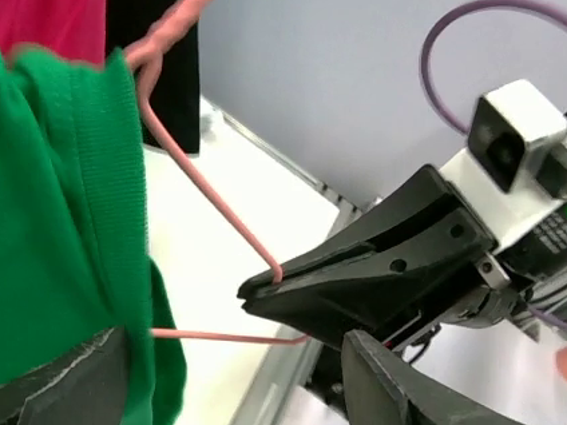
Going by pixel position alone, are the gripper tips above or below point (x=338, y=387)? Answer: Above
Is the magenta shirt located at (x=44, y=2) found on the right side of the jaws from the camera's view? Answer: No
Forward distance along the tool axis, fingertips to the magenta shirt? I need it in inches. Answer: 10.1 in
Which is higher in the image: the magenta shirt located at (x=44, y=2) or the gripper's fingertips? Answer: The magenta shirt located at (x=44, y=2)
